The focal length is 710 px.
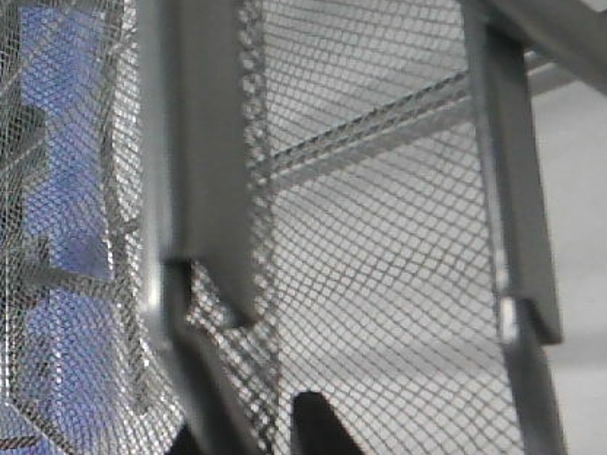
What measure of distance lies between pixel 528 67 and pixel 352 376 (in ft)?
0.334

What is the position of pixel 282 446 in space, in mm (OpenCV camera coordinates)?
(-3, 36, 115)

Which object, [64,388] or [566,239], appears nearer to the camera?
[566,239]

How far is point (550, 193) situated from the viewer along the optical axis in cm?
15.6

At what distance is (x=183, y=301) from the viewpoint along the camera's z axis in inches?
2.43

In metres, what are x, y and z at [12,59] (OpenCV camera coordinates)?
(-0.102, -0.059, 0.249)

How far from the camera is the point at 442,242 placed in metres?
0.176

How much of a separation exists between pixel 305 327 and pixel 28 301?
10.0 cm

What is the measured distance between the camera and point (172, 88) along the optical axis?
0.064 meters

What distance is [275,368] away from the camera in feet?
0.354

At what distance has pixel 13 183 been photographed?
251 mm

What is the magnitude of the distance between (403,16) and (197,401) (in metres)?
0.142

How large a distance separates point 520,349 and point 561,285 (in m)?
0.077

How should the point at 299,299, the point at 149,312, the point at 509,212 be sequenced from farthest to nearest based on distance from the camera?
the point at 299,299, the point at 509,212, the point at 149,312

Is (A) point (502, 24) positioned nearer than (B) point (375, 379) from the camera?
Yes

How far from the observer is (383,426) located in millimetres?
191

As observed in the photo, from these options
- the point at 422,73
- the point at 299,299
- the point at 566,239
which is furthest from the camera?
the point at 299,299

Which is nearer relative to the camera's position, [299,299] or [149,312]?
[149,312]

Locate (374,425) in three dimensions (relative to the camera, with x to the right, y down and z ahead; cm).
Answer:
(1.9, 5.4, 19.3)

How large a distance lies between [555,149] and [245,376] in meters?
0.094

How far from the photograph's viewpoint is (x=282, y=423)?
0.130 metres

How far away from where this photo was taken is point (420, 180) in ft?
0.580
